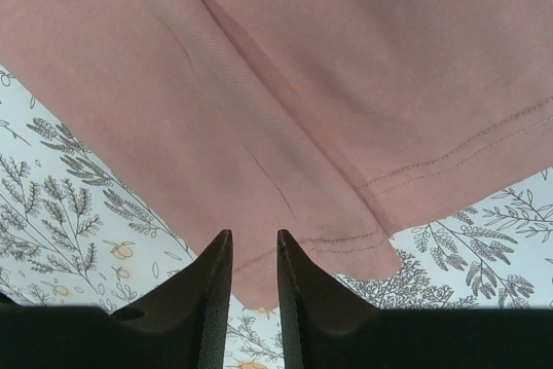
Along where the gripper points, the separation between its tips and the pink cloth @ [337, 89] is 57 millimeters.
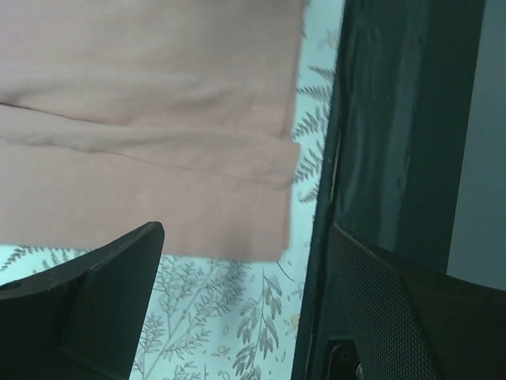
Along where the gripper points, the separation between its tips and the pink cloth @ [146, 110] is 114 millimeters.
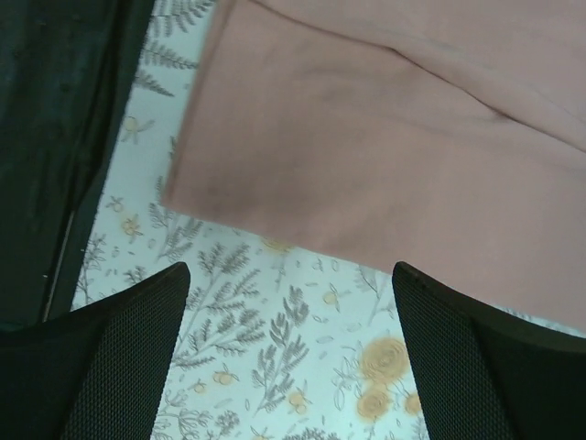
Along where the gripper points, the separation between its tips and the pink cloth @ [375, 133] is 123 millimeters.
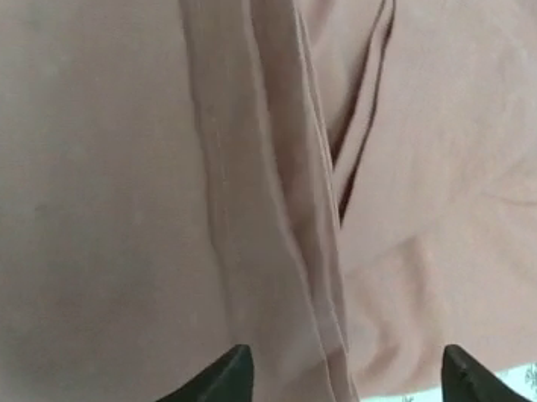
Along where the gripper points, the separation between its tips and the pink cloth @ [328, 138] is 88 millimeters.
